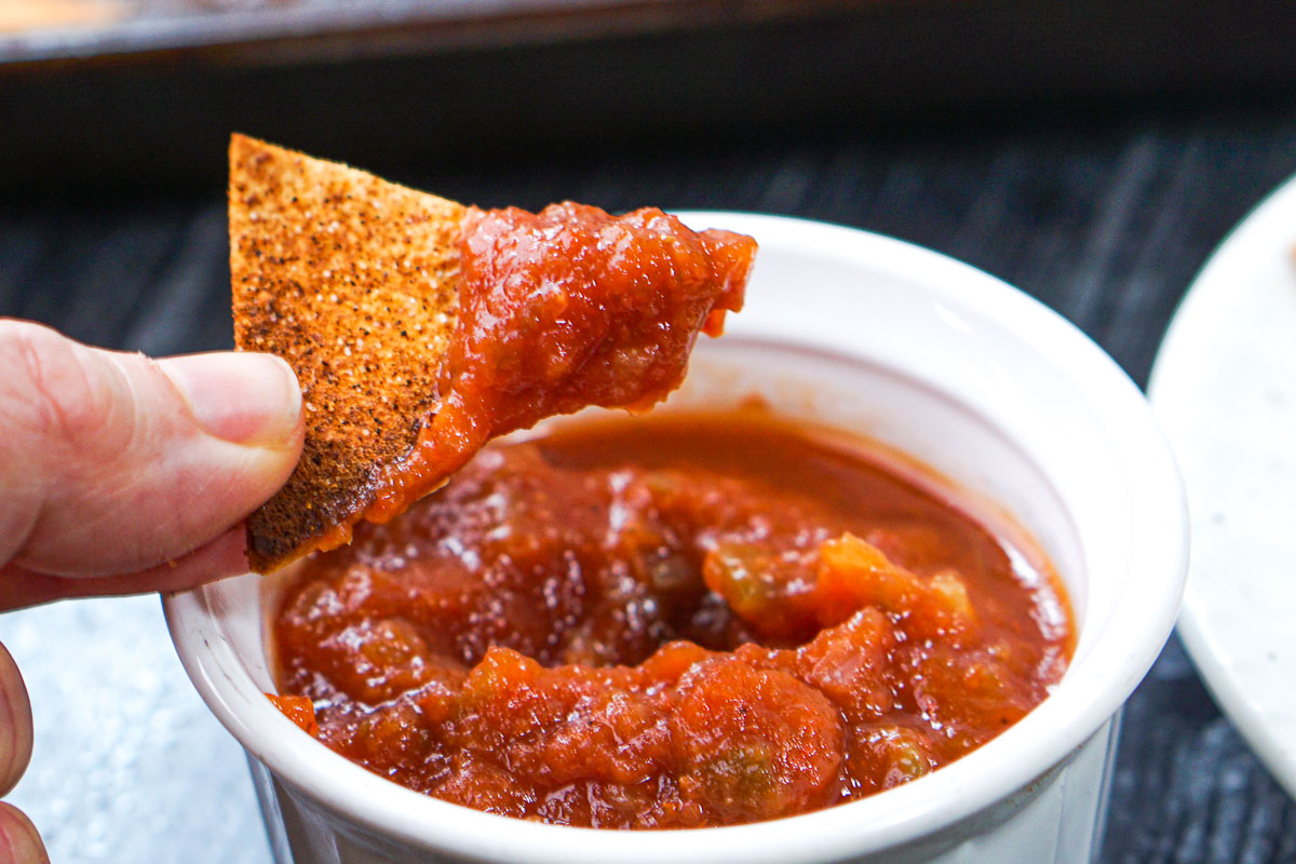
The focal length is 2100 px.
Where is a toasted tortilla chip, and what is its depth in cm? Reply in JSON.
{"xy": [338, 325], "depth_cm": 18.9}
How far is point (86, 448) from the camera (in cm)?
16.6
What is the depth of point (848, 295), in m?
0.214
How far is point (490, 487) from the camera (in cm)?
21.7
